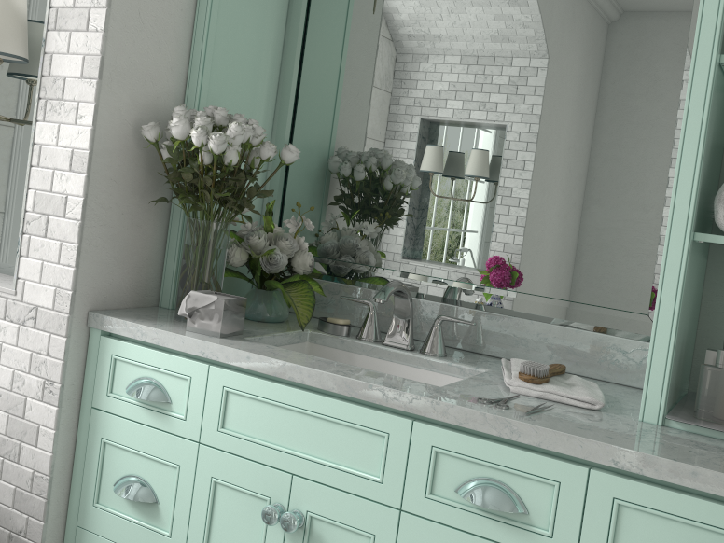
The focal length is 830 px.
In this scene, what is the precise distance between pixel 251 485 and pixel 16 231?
124 centimetres

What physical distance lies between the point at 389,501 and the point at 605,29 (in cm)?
147

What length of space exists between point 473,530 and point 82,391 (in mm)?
1234

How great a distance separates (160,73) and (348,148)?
2.24ft

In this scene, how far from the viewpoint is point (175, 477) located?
226 centimetres

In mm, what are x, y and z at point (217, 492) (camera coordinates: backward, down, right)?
(-2197, 577, -378)

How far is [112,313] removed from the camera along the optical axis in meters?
2.43

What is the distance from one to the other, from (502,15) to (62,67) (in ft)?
4.38

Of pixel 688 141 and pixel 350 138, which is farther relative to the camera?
pixel 350 138

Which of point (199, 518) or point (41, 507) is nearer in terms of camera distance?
point (199, 518)

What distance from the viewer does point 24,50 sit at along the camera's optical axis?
243cm

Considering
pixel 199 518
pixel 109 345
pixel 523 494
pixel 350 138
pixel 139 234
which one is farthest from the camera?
pixel 350 138

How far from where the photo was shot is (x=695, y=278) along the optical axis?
2.11 meters

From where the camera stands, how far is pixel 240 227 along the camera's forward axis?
264 centimetres

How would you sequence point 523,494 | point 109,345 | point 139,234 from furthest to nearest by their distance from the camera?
point 139,234
point 109,345
point 523,494

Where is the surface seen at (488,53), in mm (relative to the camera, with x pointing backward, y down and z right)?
(-2572, -685, 398)

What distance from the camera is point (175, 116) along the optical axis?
91.4 inches

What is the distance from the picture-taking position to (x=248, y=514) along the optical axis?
215 centimetres

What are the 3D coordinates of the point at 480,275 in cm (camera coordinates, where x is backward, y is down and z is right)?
(-259, 1, 37)

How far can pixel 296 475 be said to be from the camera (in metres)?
2.08

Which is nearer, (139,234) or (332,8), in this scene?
(139,234)

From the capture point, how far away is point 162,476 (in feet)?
7.50

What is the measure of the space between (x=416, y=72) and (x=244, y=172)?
0.68m
